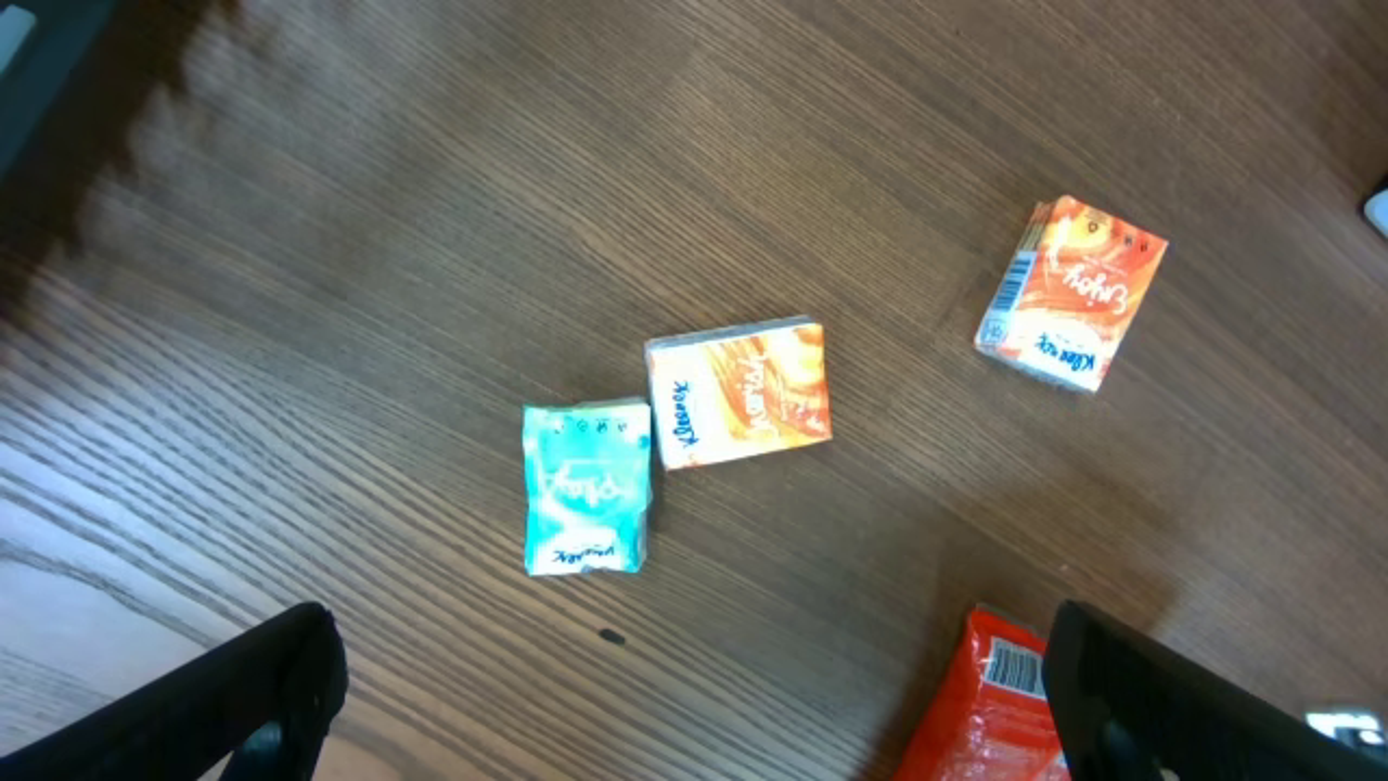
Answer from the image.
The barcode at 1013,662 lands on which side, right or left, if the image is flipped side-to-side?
Left

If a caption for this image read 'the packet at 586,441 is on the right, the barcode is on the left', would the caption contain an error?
Yes

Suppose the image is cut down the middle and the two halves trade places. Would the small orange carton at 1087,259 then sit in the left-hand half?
Yes

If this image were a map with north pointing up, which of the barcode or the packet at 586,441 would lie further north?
The packet

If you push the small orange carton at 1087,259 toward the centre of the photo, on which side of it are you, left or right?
Right

